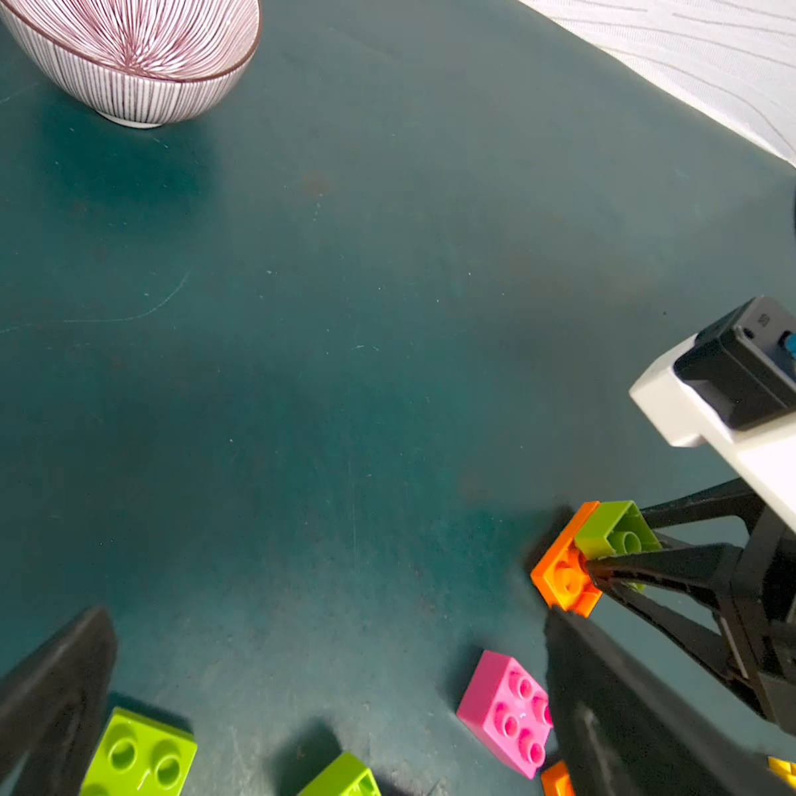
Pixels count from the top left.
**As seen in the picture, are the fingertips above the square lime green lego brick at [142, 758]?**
yes

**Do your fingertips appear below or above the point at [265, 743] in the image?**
above

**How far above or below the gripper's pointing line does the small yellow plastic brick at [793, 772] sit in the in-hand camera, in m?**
down 0.226 metres

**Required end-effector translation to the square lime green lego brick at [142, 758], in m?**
left 0.064 metres, down 0.083 metres and forward 0.018 metres

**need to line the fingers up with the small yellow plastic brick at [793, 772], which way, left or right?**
right

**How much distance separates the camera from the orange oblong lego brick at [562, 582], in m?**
0.232 metres

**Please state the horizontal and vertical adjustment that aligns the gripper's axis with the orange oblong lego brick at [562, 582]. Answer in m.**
right 0.120 metres and down 0.102 metres

